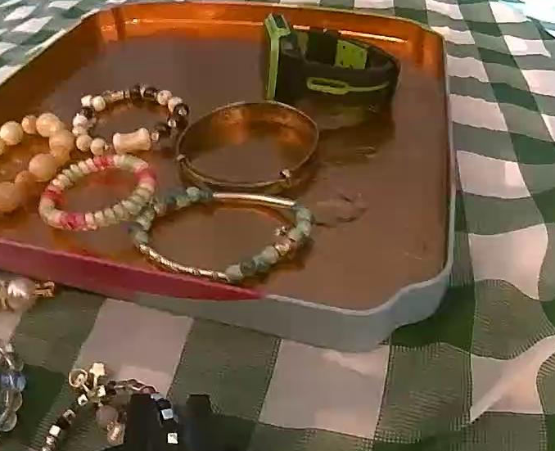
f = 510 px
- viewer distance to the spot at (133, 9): 35.1 cm
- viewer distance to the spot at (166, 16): 35.0 cm
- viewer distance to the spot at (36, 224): 18.9 cm
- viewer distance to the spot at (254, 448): 12.1 cm
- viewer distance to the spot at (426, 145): 22.4 cm
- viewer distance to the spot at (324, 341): 14.1 cm
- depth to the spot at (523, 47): 32.1 cm
